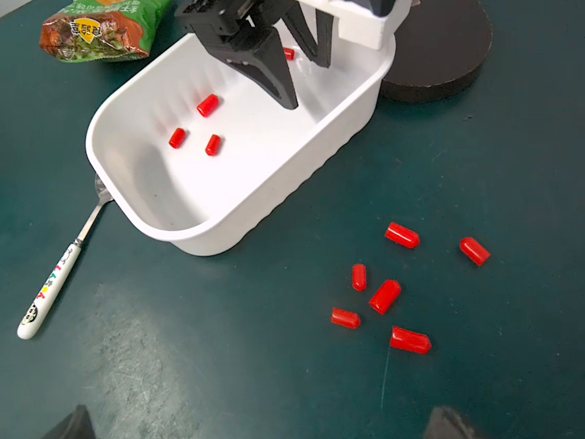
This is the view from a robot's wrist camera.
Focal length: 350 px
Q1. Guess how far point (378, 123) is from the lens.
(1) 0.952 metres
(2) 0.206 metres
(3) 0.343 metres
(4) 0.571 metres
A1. 3

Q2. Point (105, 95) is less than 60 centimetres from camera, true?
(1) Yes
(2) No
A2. 1

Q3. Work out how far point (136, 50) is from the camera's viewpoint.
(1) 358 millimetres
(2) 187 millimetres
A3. 1

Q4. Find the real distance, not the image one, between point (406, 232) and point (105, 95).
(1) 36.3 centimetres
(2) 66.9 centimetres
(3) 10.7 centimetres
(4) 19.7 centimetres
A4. 1

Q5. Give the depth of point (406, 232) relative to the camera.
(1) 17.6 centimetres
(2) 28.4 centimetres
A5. 2

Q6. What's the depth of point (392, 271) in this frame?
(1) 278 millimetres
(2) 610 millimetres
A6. 1

